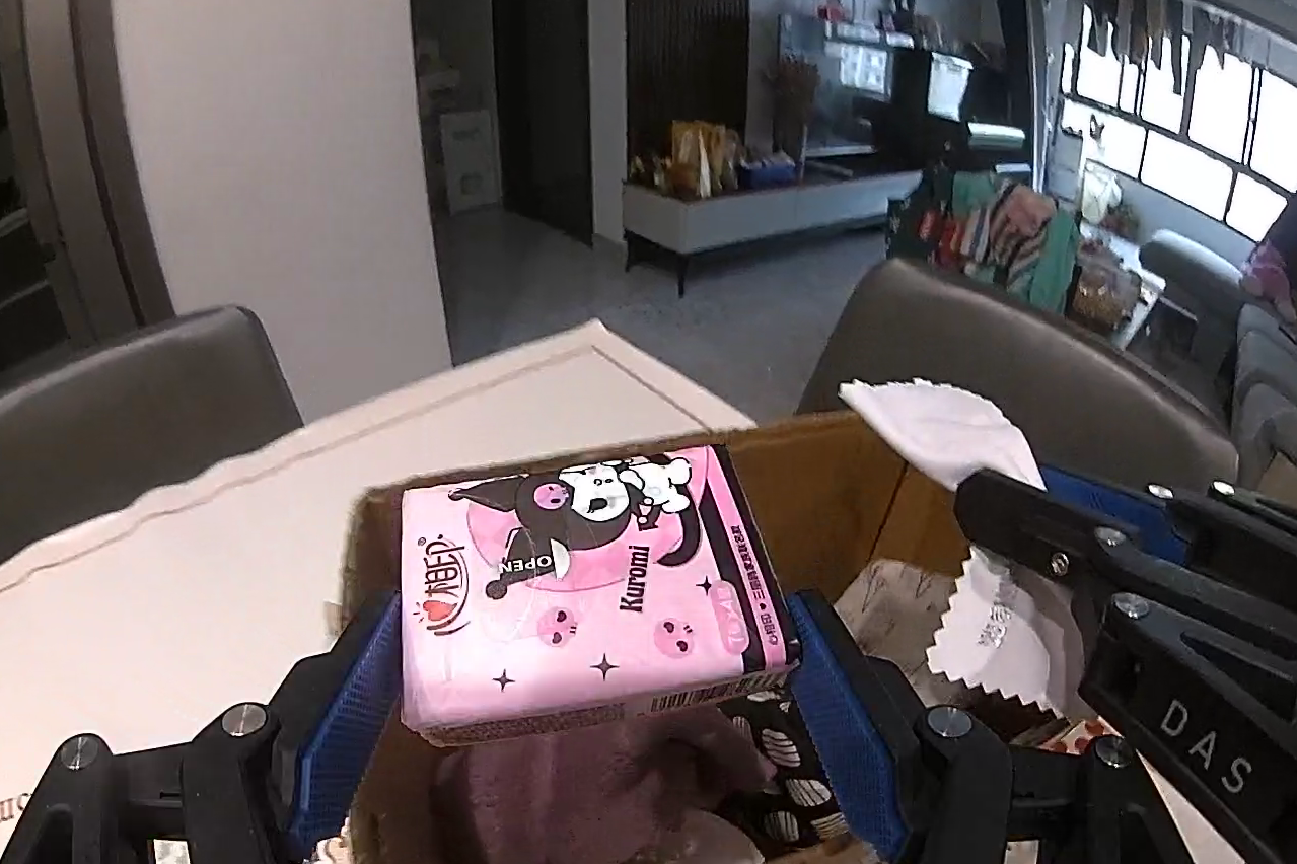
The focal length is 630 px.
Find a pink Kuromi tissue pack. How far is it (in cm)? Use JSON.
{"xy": [582, 595], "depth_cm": 10.8}
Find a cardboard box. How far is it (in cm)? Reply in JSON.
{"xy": [831, 495], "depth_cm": 25.7}
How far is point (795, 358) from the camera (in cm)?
202.5
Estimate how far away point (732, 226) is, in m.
2.31
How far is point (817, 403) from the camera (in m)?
0.51
